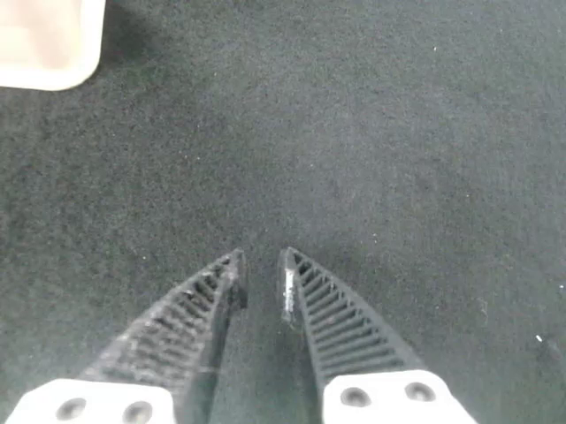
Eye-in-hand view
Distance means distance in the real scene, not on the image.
point <419, 79> distance from point <273, 161>: 9.0 cm
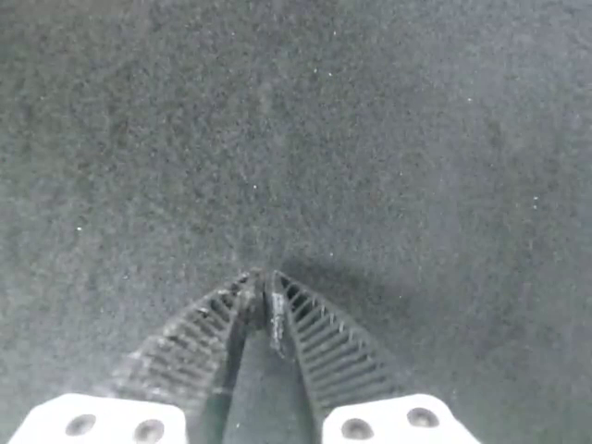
point <245, 135> distance from point <241, 119>: 0.5 cm
